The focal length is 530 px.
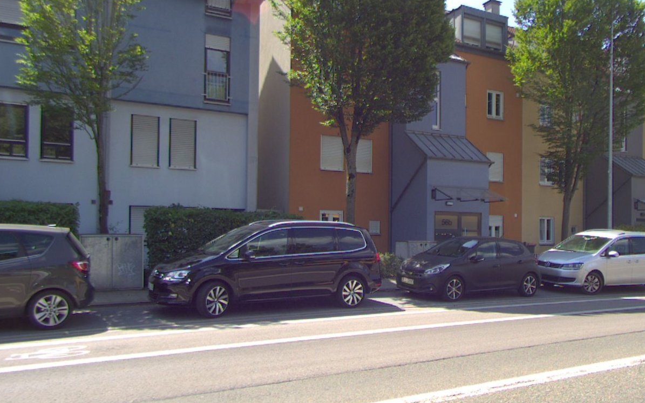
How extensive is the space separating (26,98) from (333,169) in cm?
1036

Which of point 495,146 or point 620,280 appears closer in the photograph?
point 620,280

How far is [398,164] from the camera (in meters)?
20.5

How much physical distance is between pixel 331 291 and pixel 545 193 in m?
17.4

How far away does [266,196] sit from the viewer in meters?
21.5

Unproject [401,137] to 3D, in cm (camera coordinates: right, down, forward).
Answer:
(306, -235, 2029)

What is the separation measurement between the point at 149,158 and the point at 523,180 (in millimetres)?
16376

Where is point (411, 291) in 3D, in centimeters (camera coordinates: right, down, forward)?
(222, 216, 1306)

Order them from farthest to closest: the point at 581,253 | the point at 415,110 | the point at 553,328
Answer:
the point at 415,110 → the point at 581,253 → the point at 553,328

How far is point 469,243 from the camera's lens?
41.9 ft

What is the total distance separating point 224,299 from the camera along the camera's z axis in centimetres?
992

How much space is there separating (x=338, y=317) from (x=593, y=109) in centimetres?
1773

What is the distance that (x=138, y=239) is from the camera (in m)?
12.8

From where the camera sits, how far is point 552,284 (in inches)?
593

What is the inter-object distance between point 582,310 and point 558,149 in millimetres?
13781

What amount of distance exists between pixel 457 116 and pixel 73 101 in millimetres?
14145

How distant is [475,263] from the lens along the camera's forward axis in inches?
498

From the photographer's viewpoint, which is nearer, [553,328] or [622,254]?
[553,328]

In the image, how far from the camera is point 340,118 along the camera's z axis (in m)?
16.9

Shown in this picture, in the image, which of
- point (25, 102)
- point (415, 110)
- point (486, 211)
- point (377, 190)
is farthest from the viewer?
point (486, 211)

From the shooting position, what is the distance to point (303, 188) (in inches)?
775

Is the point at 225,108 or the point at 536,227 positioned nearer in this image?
the point at 225,108

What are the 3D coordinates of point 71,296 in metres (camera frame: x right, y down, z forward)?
(-4.02, 1.48, 8.77)
